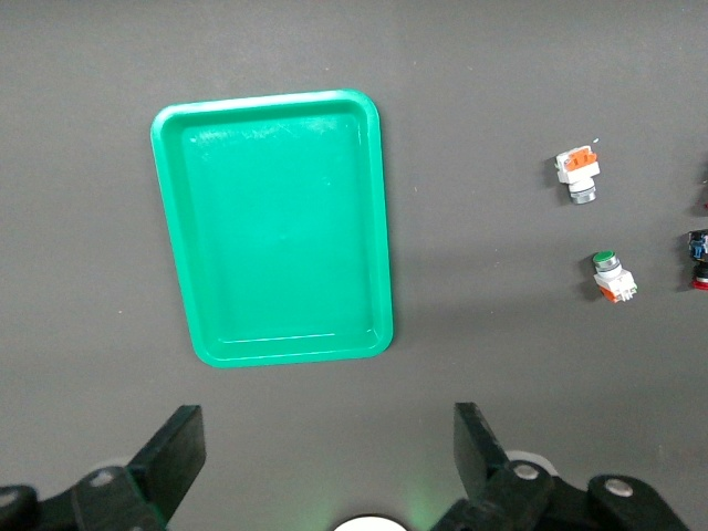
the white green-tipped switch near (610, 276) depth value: 0.536 meters.
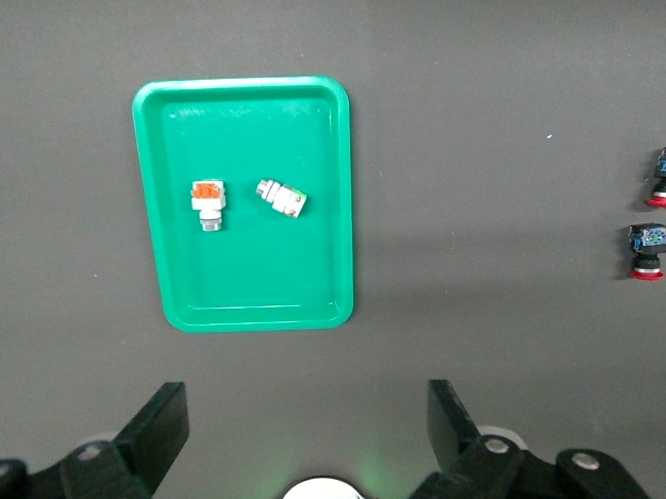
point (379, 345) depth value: 0.620 meters.
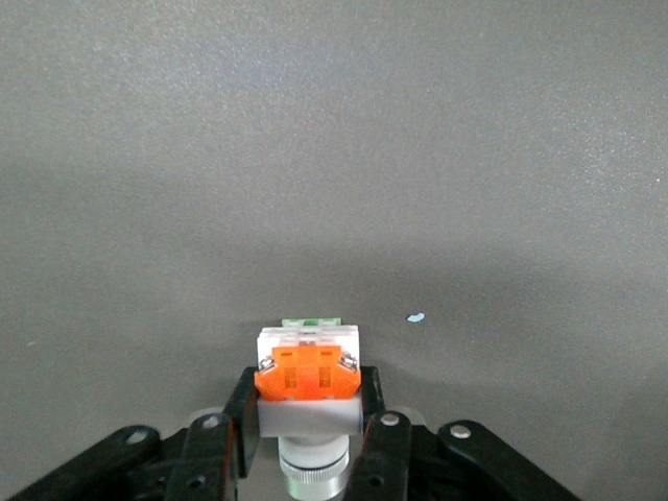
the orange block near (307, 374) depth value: 0.136 meters.
